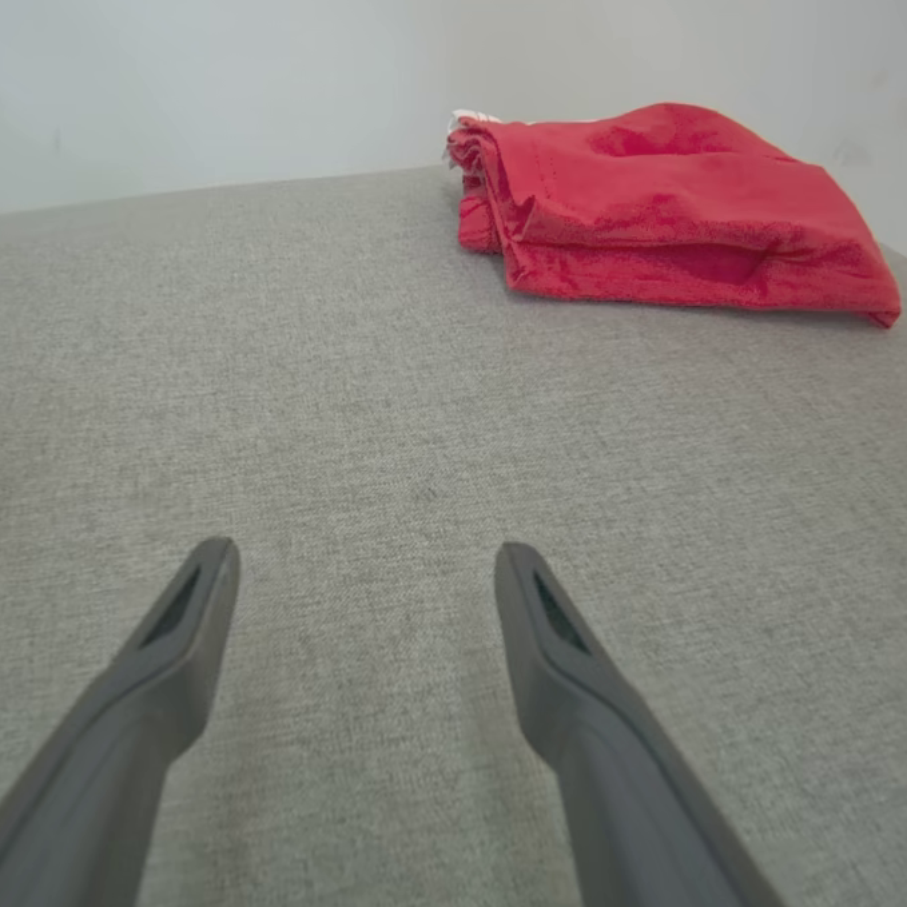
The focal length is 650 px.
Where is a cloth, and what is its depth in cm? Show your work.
Pixel: (639, 207)
Edge pixels: (463, 187), (863, 222)
Size in the image = √((863 - 463)² + (222 - 187)²) = 402 px
Physical size ≈ 14.9 cm
Depth = focal length × physical size / size in the image = 650 × 14.9 / 402 = 24.1 cm
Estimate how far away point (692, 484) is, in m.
0.177
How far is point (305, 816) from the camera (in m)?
0.123
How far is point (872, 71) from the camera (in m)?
0.571
